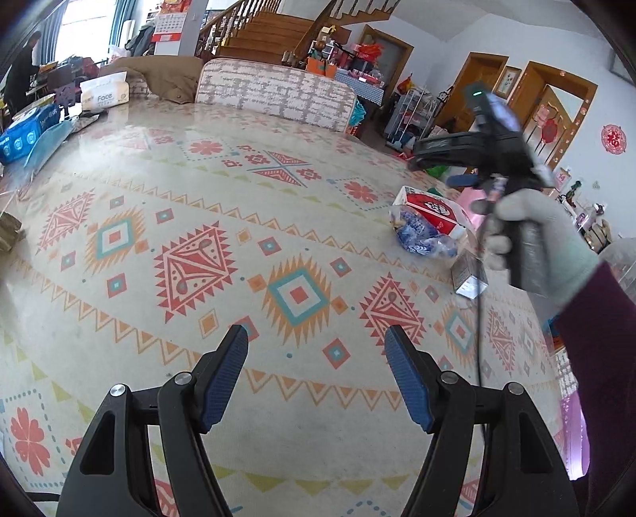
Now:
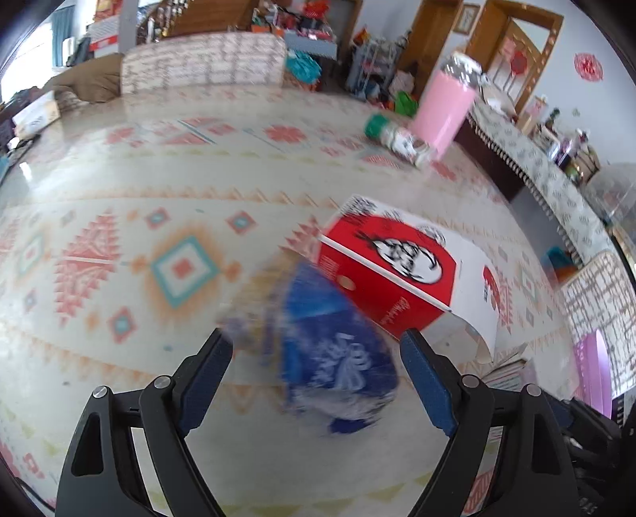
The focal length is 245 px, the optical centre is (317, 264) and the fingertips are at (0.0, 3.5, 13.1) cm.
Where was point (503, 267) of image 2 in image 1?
[511, 328]
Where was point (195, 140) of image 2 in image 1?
[286, 178]
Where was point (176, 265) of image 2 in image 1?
[293, 291]
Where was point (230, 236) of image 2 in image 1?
[334, 276]
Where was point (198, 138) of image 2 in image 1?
[289, 177]
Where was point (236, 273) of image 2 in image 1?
[341, 307]
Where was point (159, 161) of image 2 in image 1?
[257, 190]
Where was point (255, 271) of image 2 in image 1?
[354, 307]
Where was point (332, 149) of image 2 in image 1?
[397, 215]
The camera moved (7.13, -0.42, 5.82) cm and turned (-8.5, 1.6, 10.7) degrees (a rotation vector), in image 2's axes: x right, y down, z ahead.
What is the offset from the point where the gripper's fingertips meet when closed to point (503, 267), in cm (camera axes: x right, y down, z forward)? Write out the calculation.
Same point in image 1: (511, 328)
Lens distortion: too large to triangulate
Depth by eye ≈ 23.2 cm
Right of the camera ≈ 22.5 cm
Down from the camera ≈ 0.4 cm
Offset = (right, down, depth) - fingertips = (22.5, 0.4, 23.2) - (0.0, 3.5, 13.1) = (22.5, -3.1, 10.1) cm
Is that point where the fingertips would close? no
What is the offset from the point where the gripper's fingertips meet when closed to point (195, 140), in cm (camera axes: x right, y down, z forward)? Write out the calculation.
Same point in image 1: (286, 178)
Lens distortion: too large to triangulate
Depth by eye ≈ 23.7 cm
Right of the camera ≈ -14.4 cm
Down from the camera ≈ -14.7 cm
Offset = (right, down, depth) - fingertips = (-14.4, -14.7, 23.7) - (0.0, 3.5, 13.1) = (-14.4, -18.2, 10.6) cm
Is that point where the fingertips would close? no
